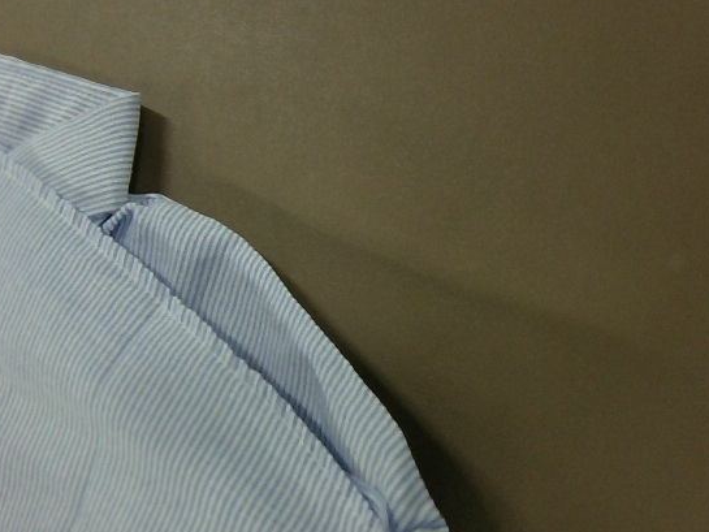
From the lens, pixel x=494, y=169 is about 203 millimeters away.
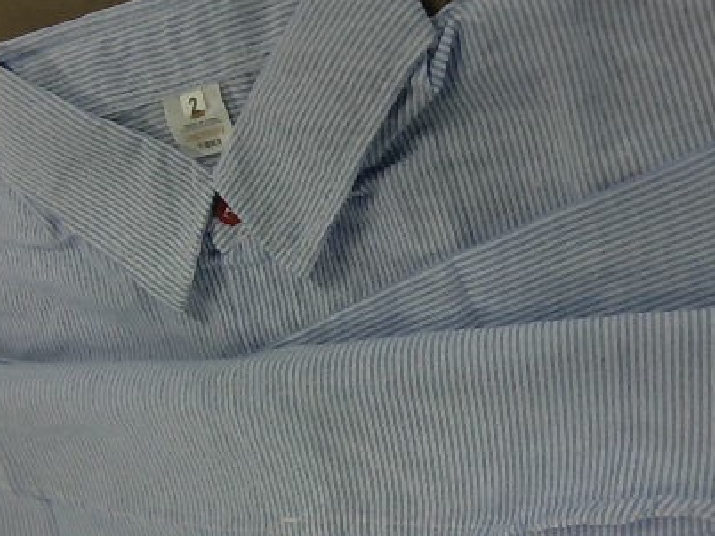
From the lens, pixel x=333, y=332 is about 300 millimeters away.
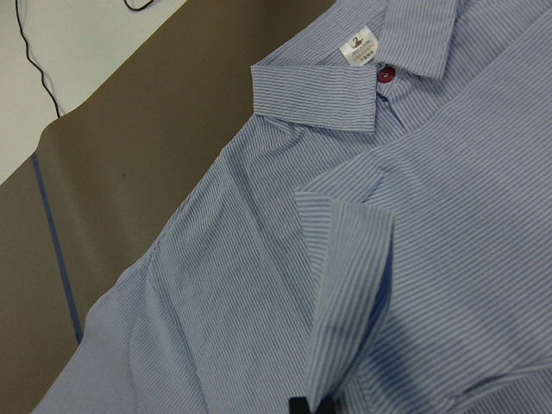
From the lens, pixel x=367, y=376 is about 218 millimeters away.
